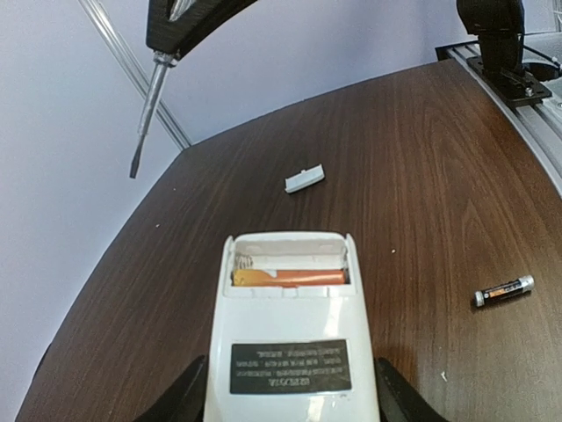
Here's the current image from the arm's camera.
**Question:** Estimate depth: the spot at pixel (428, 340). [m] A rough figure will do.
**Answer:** The spot at pixel (428, 340) sits about 0.16 m away.

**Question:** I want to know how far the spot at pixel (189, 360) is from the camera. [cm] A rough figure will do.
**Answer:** I'd say 24 cm.

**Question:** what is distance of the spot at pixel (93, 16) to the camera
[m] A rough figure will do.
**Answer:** About 0.55 m.

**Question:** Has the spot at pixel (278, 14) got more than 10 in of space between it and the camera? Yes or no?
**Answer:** yes

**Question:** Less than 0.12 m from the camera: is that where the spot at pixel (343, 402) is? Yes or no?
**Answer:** yes

